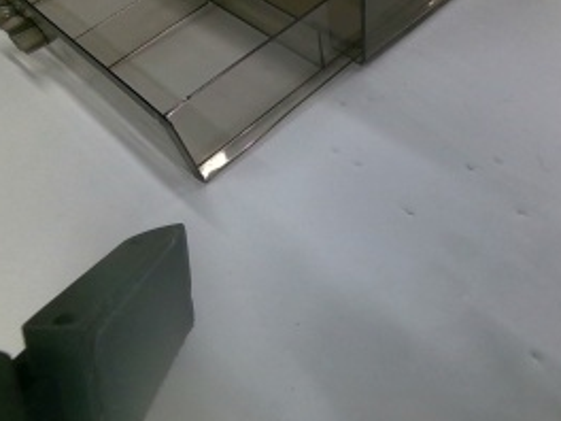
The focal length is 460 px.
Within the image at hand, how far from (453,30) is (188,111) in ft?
0.374

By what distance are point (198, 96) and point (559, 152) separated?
0.135 meters

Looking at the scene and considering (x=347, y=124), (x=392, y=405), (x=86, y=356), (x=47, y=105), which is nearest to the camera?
(x=86, y=356)

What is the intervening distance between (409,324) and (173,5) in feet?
0.595

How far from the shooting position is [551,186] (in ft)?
0.459

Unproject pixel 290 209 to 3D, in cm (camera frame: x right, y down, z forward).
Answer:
(0.4, 0.0, 15.2)

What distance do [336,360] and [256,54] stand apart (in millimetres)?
131

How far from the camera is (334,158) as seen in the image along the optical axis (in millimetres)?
160

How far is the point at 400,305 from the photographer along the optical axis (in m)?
0.128

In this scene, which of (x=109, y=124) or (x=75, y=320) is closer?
(x=75, y=320)

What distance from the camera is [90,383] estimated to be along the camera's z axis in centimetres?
6.5

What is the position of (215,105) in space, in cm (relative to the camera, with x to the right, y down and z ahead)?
(-2.4, -4.0, 18.3)

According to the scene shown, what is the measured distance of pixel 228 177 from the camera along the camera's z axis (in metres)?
0.163

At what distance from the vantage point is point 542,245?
129 mm

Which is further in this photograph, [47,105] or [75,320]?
[47,105]

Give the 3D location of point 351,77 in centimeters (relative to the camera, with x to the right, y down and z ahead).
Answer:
(2.8, -5.2, 18.1)

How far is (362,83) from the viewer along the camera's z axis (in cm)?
17.8

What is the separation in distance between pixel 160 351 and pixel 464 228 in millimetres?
96

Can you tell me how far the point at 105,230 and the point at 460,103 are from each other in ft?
0.432

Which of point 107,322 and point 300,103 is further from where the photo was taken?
point 300,103

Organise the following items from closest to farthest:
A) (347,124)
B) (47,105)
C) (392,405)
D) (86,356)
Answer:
1. (86,356)
2. (392,405)
3. (347,124)
4. (47,105)

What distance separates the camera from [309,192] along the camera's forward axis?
154 mm

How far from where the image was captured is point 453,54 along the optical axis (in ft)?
0.590
